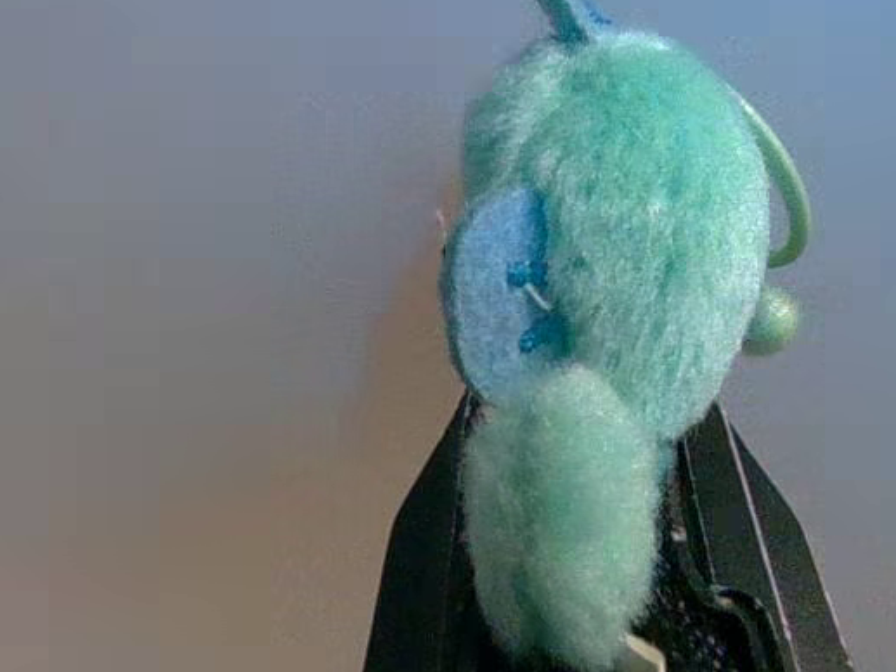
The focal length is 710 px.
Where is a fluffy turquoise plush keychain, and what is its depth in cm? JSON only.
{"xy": [605, 293], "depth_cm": 6.8}
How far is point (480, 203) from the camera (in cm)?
7.3
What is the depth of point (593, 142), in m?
0.073
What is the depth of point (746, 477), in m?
0.078
